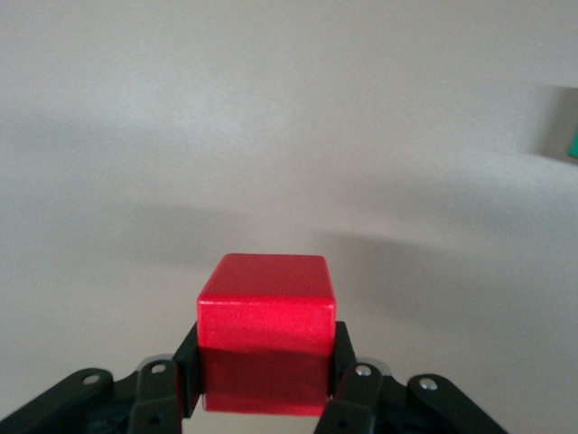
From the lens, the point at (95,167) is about 0.313 m away.
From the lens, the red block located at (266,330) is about 0.126 m away.
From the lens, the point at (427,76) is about 0.266 m away.
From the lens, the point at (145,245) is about 0.321 m away.
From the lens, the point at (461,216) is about 0.282 m away.
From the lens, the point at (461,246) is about 0.287 m away.
